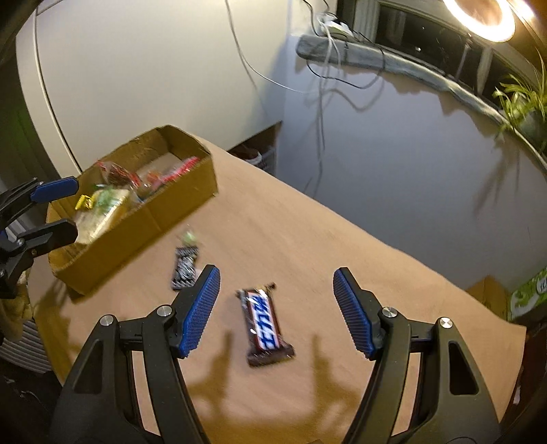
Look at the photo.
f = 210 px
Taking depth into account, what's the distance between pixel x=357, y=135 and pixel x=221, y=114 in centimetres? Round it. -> 39
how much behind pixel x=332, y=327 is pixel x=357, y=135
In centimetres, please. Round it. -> 38
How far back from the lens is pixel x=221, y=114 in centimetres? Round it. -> 49
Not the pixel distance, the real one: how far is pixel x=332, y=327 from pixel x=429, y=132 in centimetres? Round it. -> 52
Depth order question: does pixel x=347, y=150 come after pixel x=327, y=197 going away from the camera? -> No
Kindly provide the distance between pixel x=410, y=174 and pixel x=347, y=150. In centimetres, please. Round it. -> 21
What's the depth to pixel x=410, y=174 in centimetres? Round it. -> 51
